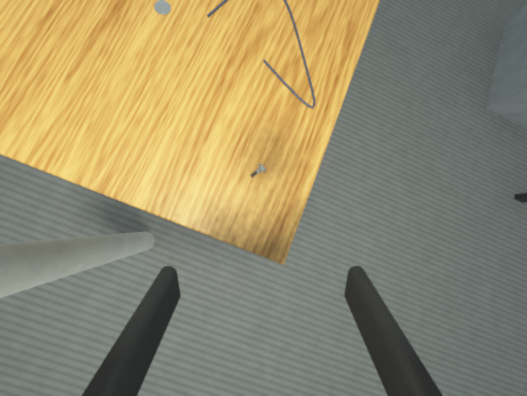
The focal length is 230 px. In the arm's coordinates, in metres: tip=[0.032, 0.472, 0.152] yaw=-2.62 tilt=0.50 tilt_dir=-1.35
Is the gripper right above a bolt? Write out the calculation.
Bolt: pixel (258, 170)
Spot straight below the gripper: (238, 245)
Offset right in the picture ≈ 0.029 m
Offset up in the picture ≈ 0.108 m
Picture right, in the arm's axes = (cos(yaw), sin(yaw)) = (cos(-2.62), sin(-2.62)) = (-0.867, -0.498)
Picture up, in the arm's axes = (-sin(yaw), cos(yaw)) = (0.498, -0.867)
Move = offset right × picture right + offset up × picture up = 0.029 × (-0.867, -0.498) + 0.108 × (0.498, -0.867) = (0.029, -0.108) m
Target = tip + move = (0.032, 0.472) + (0.029, -0.108) = (0.061, 0.364) m
Distance to move = √(0.029² + (-0.108)²) = 0.112 m
Lined up (within 0.02 m)? 0.112 ≥ 0.02, so no
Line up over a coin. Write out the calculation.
Coin: pixel (162, 7)
Spot straight below the gripper: (238, 245)
Offset right in the picture ≈ -0.118 m
Offset up in the picture ≈ 0.354 m
Picture right, in the arm's axes = (cos(yaw), sin(yaw)) = (cos(-2.62), sin(-2.62)) = (-0.867, -0.498)
Picture up, in the arm's axes = (-sin(yaw), cos(yaw)) = (0.498, -0.867)
Move = offset right × picture right + offset up × picture up = -0.118 × (-0.867, -0.498) + 0.354 × (0.498, -0.867) = (0.279, -0.248) m
Target = tip + move = (0.032, 0.472) + (0.279, -0.248) = (0.311, 0.224) m
Distance to move = √(0.279² + (-0.248)²) = 0.373 m
Lined up already (within 0.02 m)? 0.373 ≥ 0.02, so no
